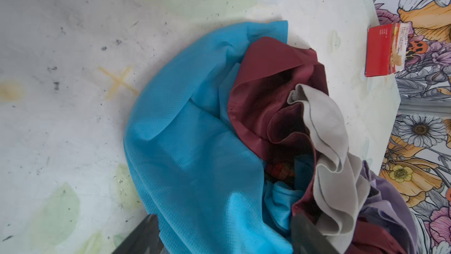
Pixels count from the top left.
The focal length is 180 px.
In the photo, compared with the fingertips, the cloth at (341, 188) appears higher.
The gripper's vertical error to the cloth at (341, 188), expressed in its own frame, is 0.028 meters down.
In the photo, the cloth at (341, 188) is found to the right of the gripper.
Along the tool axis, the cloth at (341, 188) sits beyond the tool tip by 0.051 meters.
